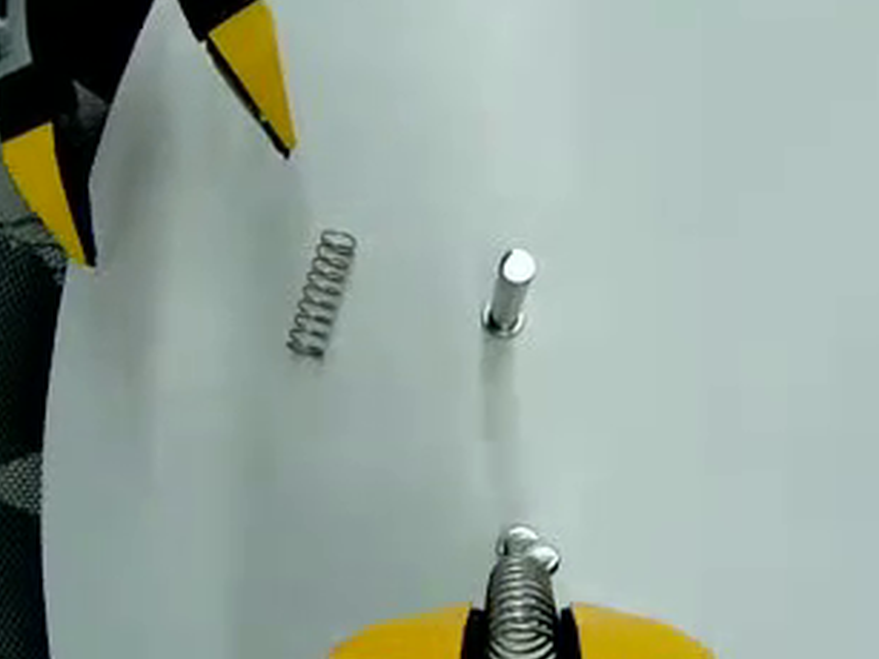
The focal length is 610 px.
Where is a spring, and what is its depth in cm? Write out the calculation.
Pixel: (324, 287)
Edges: (303, 353), (341, 232)
Span in pixels = √((341 - 303)² + (353 - 232)²) = 127 px
Real span ≈ 5.3 cm
Distance = focal length × real span / span in pixels = 610 × 5.3 / 127 = 25.5 cm
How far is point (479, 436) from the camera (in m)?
0.231
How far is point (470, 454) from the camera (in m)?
0.229
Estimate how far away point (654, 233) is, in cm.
26.6
